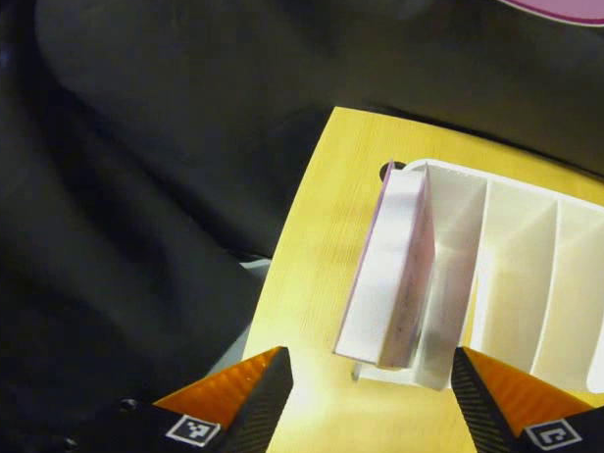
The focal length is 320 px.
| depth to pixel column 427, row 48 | 333 mm |
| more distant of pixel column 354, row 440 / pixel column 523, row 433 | pixel column 354, row 440 |
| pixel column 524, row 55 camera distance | 264 mm |
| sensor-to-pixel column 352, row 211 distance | 464 mm |
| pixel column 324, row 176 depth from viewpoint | 497 mm |
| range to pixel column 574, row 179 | 434 mm |
